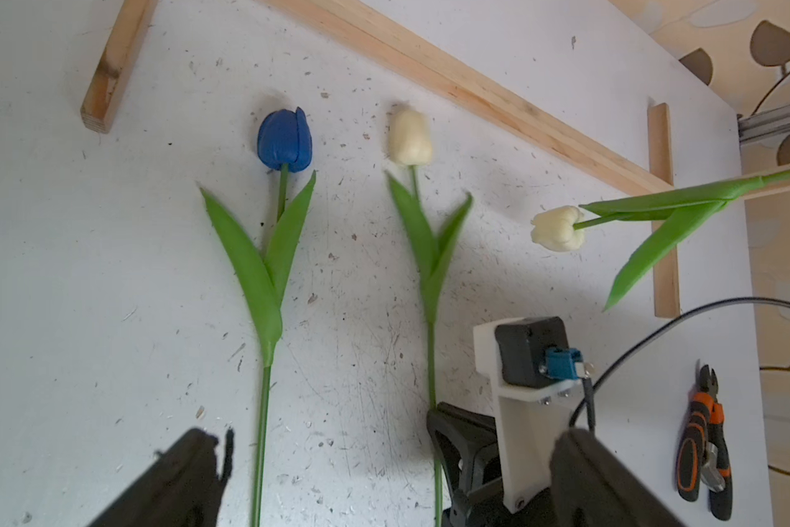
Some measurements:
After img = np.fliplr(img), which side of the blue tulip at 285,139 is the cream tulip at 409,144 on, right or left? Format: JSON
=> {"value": "left"}
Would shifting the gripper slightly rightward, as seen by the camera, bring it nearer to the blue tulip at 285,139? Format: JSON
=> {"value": "no"}
